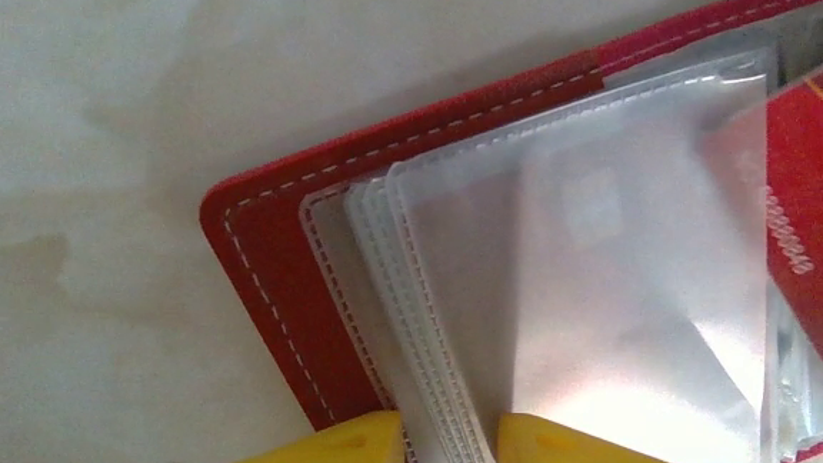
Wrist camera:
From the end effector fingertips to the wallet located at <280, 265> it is 0.04m.
